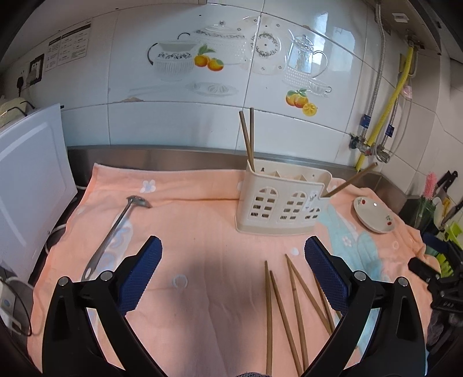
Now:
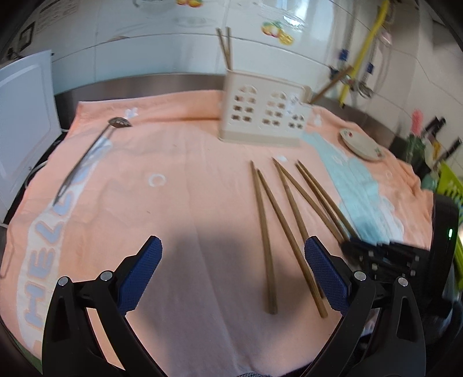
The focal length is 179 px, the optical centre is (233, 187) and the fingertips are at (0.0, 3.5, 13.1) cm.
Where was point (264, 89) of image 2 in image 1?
[285, 190]
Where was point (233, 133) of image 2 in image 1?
[250, 227]
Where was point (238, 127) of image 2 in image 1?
[256, 222]
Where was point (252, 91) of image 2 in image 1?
[273, 192]
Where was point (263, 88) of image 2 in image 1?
[284, 189]
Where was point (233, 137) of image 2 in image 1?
[250, 230]
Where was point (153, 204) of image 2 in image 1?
[178, 307]
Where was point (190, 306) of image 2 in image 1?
out of view
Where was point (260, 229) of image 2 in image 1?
[266, 338]
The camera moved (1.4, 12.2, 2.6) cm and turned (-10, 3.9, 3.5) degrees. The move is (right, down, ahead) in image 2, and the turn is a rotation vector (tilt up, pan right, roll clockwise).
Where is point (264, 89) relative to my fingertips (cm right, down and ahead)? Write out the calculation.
Match in image 1: (285, 190)
Lens distortion: too large to triangulate
Estimated depth ≈ 28.4 cm
Right of the camera ≈ 5.7 cm
Down from the camera ≈ -17.6 cm
From the fingertips = (right, down, depth) - fingertips = (5.7, -17.6, 28.4) - (0.0, 3.5, 13.1) = (5.7, -21.1, 15.3) cm
Between the fingers? no
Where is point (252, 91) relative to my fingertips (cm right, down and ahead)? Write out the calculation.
Match in image 1: (273, 192)
Lens distortion: too large to triangulate
Estimated depth ≈ 28.6 cm
Right of the camera ≈ 3.5 cm
Down from the camera ≈ -17.1 cm
From the fingertips = (right, down, depth) - fingertips = (3.5, -17.1, 28.6) - (0.0, 3.5, 13.1) = (3.5, -20.6, 15.5) cm
Between the fingers? no
